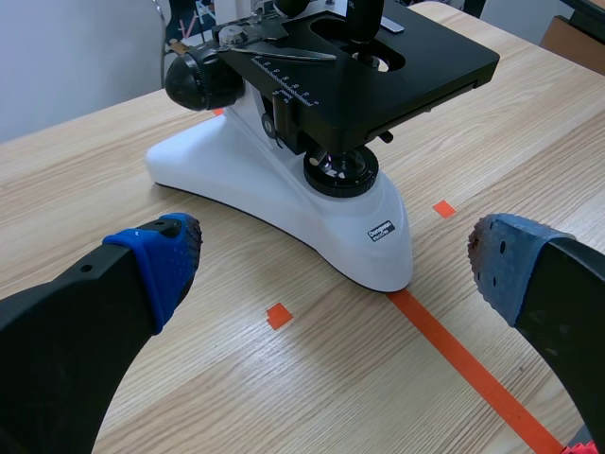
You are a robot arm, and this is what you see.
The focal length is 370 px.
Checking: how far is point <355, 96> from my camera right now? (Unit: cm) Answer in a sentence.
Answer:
The distance between the lens and point <355, 96> is 21.2 cm.
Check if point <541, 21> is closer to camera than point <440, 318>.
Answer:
Nope.
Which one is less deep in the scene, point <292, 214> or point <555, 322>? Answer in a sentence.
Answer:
Of point <292, 214> and point <555, 322>, the shallower in depth is point <555, 322>.
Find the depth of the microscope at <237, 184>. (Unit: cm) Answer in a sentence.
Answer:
The range from the camera to the microscope at <237, 184> is 35.4 cm.
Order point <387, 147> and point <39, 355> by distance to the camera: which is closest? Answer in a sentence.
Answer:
In the depth comparison of point <387, 147> and point <39, 355>, the closer one is point <39, 355>.
